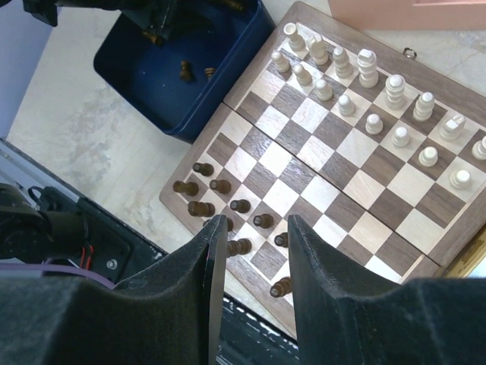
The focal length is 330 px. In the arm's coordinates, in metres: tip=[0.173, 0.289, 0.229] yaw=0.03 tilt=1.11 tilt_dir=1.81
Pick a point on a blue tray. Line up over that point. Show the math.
Blue tray: pixel (139, 68)
Where the gripper would land: (335, 234)
Error right in the image ~ -0.273 m
Error up in the image ~ 0.244 m
Image right, in the arm's axes = (cos(yaw), sin(yaw)) = (cos(0.03), sin(0.03)) = (1.000, 0.030)
Image up, in the arm's axes = (-sin(yaw), cos(yaw)) = (-0.030, 1.000)
Move = error right * image right + error up * image up = -0.273 * (1.000, 0.030) + 0.244 * (-0.030, 1.000) = (-0.280, 0.236) m
Goal = tip + move = (0.173, 0.289) + (-0.280, 0.236) = (-0.107, 0.525) m
Length of the move = sqrt((-0.280)**2 + 0.236**2) = 0.366 m
Lined up to begin with (within 0.02 m)? 0.366 >= 0.02, so no
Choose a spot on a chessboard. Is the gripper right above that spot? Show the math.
Chessboard: pixel (300, 159)
Where the gripper would land: (335, 234)
Error right in the image ~ -0.033 m
Error up in the image ~ 0.079 m
Image right, in the arm's axes = (cos(yaw), sin(yaw)) = (cos(0.03), sin(0.03)) = (1.000, 0.030)
Image up, in the arm's axes = (-sin(yaw), cos(yaw)) = (-0.030, 1.000)
Move = error right * image right + error up * image up = -0.033 * (1.000, 0.030) + 0.079 * (-0.030, 1.000) = (-0.035, 0.078) m
Goal = tip + move = (0.173, 0.289) + (-0.035, 0.078) = (0.138, 0.367) m
Length of the move = sqrt((-0.035)**2 + 0.078**2) = 0.085 m
Lined up (within 0.02 m)? 0.085 >= 0.02, so no
